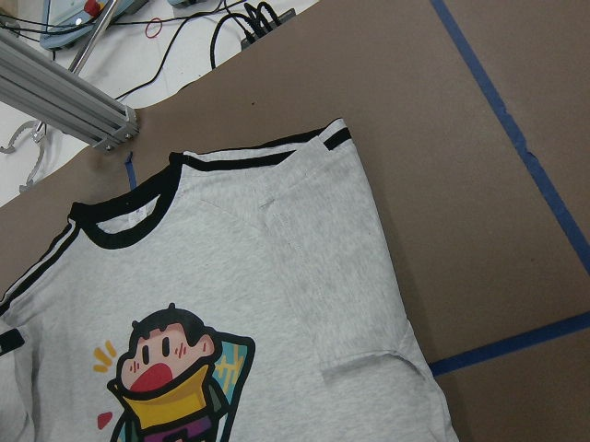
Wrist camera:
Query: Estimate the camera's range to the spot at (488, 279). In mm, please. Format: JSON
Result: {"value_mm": 335}
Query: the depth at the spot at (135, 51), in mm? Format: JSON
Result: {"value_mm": 787}
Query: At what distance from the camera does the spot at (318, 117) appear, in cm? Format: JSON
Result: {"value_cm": 44.5}
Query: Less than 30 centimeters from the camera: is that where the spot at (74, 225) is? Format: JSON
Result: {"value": false}
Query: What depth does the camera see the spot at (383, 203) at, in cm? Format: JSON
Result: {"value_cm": 39.0}
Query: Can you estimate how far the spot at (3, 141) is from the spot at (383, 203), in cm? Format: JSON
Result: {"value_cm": 88.5}
